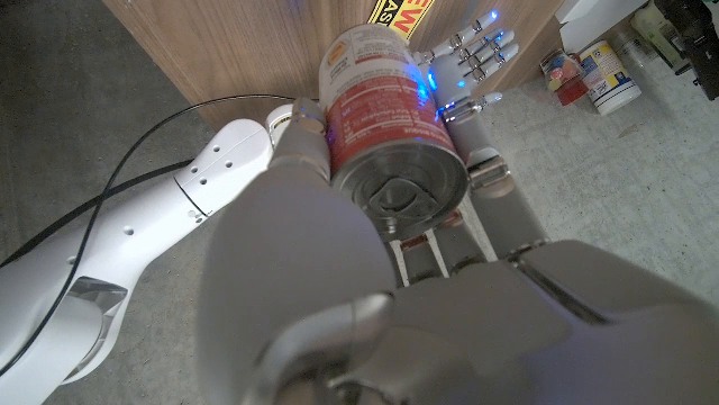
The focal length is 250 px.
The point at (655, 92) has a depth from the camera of 938 millimetres.
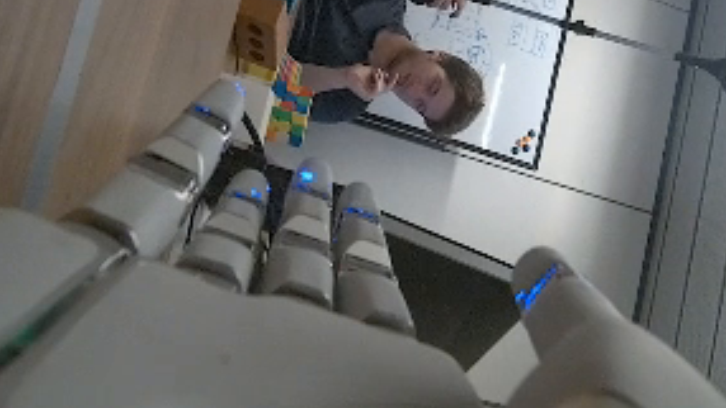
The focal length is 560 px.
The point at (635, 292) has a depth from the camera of 2286 millimetres.
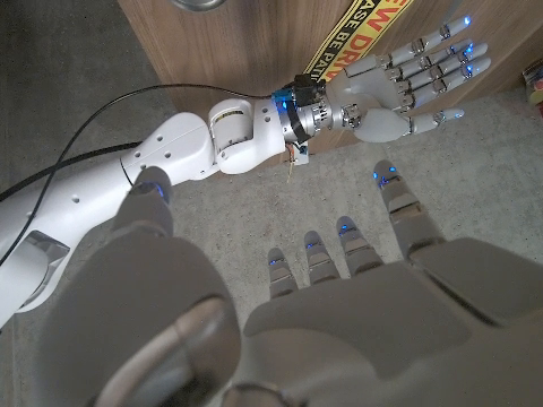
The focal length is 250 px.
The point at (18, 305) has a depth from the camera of 286 millimetres.
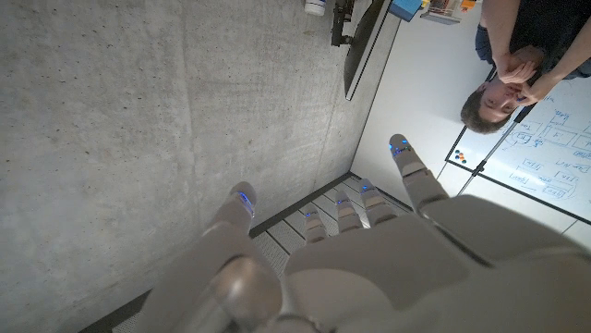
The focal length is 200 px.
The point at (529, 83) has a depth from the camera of 800 millimetres.
